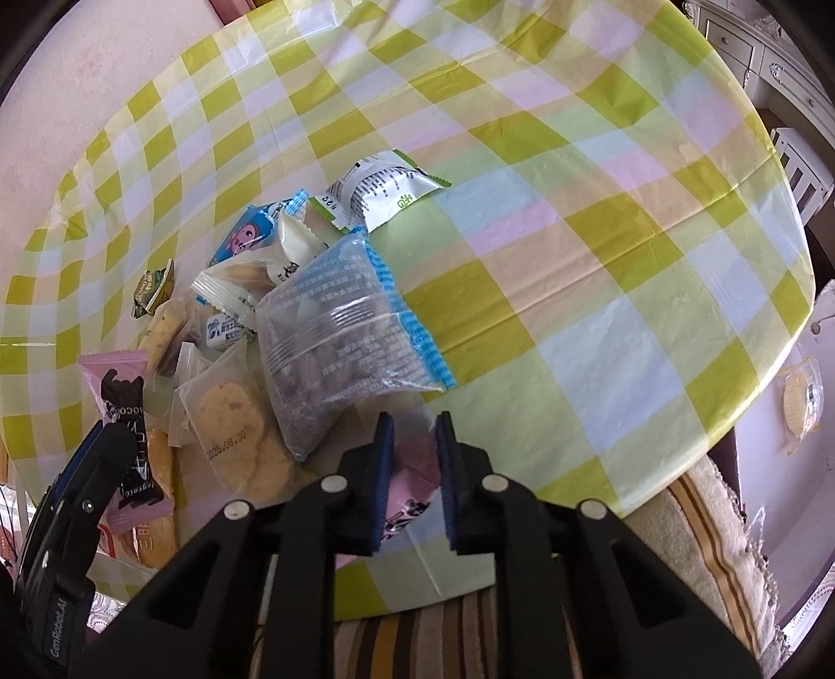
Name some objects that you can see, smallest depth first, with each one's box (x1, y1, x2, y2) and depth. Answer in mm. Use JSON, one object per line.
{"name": "clear blue-edged snack bag", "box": [255, 228, 455, 461], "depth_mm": 118}
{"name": "white snack packet", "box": [176, 340, 312, 507], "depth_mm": 126}
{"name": "clear blue-edged snack bag", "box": [209, 190, 309, 266], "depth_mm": 151}
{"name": "white snack packet", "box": [168, 342, 212, 447], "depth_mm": 158}
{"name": "white green snack packet", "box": [311, 149, 451, 232], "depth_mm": 161}
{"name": "white snack packet", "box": [206, 312, 252, 351], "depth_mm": 168}

